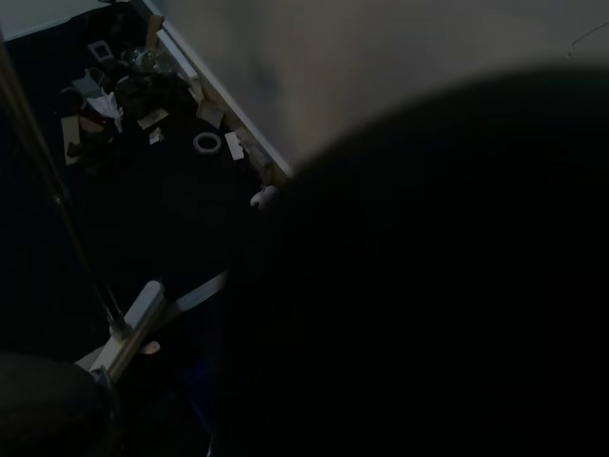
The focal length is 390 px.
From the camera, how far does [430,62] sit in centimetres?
31.9

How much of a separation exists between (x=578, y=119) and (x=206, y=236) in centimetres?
66.5

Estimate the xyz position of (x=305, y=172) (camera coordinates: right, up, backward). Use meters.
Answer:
(0.003, 0.026, -0.200)

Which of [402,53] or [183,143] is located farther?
[183,143]

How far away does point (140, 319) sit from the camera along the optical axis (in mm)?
619

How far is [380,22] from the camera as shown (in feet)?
1.133

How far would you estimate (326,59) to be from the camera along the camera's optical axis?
1.458 feet

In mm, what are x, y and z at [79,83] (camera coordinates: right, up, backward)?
(-499, 313, -867)

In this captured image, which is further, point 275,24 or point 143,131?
point 143,131

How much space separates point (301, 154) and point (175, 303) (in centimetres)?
34.3

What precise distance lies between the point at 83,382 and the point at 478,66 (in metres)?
0.436

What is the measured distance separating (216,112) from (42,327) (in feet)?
1.746

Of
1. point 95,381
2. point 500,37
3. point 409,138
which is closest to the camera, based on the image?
point 409,138

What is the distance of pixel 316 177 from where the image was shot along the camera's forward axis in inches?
6.63

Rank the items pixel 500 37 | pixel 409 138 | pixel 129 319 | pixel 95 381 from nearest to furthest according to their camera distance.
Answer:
1. pixel 409 138
2. pixel 500 37
3. pixel 95 381
4. pixel 129 319

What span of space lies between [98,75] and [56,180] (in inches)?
24.09

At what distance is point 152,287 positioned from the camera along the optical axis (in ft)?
2.088

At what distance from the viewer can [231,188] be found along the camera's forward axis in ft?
2.615

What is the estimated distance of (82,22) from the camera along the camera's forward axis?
3.160ft

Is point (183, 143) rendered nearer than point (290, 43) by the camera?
No

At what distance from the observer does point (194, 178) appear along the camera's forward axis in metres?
0.803

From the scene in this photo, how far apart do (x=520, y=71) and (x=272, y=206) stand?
20.7 centimetres

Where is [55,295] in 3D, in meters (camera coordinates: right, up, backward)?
(-0.430, -0.130, -0.673)
